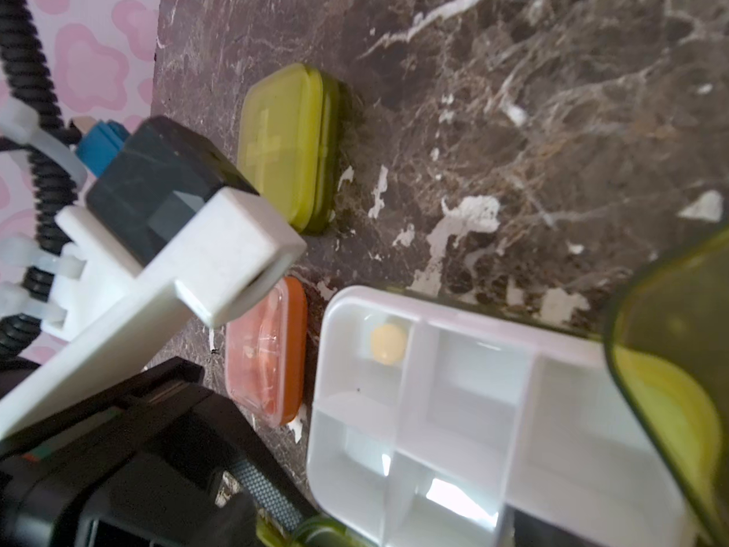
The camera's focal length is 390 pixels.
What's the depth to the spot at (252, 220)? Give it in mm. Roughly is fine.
99 mm
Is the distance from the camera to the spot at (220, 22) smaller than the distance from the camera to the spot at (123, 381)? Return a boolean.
False
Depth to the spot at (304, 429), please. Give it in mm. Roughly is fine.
198 mm
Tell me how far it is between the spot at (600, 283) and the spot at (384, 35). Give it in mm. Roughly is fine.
124 mm
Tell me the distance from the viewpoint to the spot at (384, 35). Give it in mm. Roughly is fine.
161 mm
